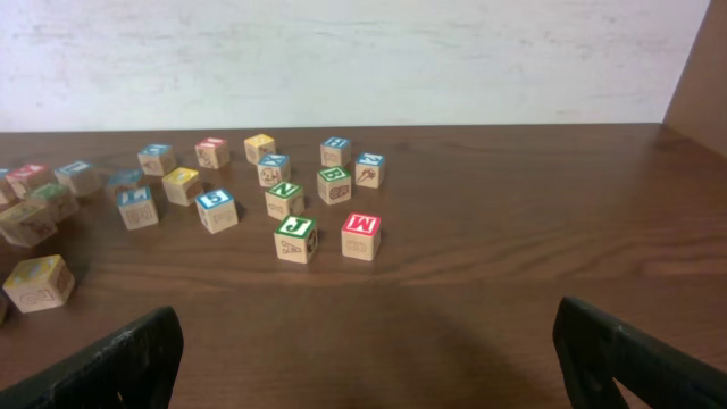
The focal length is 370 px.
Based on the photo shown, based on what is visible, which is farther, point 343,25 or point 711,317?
point 343,25

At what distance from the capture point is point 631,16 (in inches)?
21.77

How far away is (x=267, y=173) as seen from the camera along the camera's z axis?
1.427 ft

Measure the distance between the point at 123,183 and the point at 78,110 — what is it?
281mm

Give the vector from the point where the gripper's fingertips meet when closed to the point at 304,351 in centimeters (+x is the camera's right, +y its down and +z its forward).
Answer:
(-3.9, 7.2, 16.9)

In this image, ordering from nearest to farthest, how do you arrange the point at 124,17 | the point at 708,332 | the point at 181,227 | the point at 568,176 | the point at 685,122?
the point at 708,332 < the point at 181,227 < the point at 568,176 < the point at 124,17 < the point at 685,122

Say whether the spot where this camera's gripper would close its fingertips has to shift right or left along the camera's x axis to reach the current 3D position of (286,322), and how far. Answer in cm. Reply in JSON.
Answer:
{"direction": "left", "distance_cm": 5.7}

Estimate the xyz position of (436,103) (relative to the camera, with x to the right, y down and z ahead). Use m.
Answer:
(0.126, -0.162, 0.605)

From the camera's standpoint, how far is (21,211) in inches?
13.88

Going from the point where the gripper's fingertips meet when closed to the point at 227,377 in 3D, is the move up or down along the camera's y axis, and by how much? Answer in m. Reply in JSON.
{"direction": "down", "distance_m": 0.084}

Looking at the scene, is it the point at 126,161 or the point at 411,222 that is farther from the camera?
the point at 126,161

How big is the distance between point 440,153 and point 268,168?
0.799ft

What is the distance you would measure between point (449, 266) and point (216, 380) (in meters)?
0.209

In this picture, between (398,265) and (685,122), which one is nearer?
(398,265)

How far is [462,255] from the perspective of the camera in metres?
0.350

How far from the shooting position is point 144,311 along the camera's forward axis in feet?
0.962

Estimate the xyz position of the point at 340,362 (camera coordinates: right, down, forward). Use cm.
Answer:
(-1.4, 11.2, 25.6)

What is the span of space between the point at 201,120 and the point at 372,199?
1.120 ft

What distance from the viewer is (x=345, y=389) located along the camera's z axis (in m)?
0.240

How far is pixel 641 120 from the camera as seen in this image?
2.109 ft

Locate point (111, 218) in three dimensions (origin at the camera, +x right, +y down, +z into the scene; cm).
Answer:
(-26.9, 1.8, 39.7)

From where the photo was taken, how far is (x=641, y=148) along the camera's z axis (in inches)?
21.67

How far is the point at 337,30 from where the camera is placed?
53.5 centimetres

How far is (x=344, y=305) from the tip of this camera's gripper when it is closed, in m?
0.211

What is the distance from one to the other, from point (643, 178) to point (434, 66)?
1.067 feet

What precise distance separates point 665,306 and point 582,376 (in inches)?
11.53

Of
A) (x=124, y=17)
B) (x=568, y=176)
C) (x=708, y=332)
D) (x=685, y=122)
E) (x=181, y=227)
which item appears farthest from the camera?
(x=685, y=122)
